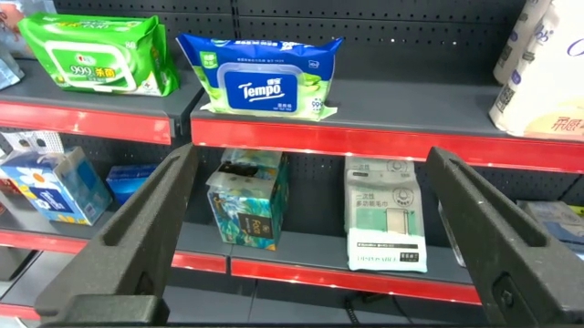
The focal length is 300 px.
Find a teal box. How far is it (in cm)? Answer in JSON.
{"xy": [56, 178], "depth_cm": 64.9}
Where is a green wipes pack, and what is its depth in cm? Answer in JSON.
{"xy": [102, 54], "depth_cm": 41.7}
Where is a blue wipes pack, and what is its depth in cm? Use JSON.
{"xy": [266, 77], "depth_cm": 38.1}
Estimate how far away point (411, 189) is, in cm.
71.8
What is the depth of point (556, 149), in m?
0.399
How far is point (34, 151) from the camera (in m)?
0.676
